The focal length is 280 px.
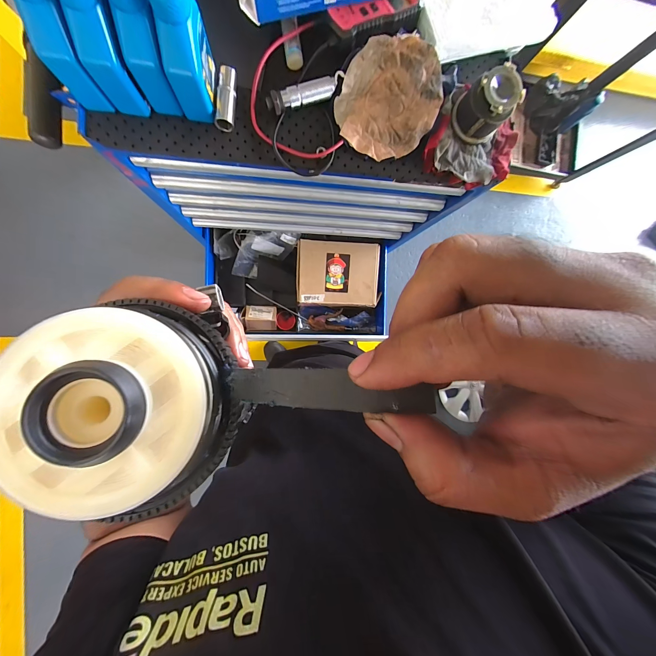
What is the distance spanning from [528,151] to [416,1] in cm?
158.2

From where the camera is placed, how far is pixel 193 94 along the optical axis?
0.374 m

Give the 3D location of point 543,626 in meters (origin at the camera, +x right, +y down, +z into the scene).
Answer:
(0.114, 0.158, 0.148)

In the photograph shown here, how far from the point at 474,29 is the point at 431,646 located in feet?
2.323

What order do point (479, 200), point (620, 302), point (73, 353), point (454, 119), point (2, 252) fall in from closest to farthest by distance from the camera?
1. point (620, 302)
2. point (73, 353)
3. point (454, 119)
4. point (2, 252)
5. point (479, 200)

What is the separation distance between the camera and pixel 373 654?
0.144 meters

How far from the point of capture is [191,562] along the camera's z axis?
7.88 inches

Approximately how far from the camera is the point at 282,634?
0.517 ft

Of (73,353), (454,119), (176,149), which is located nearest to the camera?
(73,353)

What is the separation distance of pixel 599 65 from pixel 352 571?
7.614 feet

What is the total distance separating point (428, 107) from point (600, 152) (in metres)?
2.112

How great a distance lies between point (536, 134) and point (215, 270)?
6.224 feet

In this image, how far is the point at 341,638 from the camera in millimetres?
151

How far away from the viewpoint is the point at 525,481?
0.286ft

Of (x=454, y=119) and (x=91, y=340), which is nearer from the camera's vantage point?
(x=91, y=340)

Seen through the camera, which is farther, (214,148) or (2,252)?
(2,252)

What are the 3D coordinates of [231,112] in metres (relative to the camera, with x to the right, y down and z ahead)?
(-0.143, -0.321, 0.415)

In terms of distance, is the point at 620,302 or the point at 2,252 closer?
the point at 620,302

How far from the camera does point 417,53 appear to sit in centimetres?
41.3

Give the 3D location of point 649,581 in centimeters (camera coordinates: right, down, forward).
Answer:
(19.2, 15.2, 16.7)

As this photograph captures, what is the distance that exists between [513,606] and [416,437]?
152mm

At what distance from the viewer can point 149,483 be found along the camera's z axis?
0.111 meters

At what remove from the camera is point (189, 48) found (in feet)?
1.086
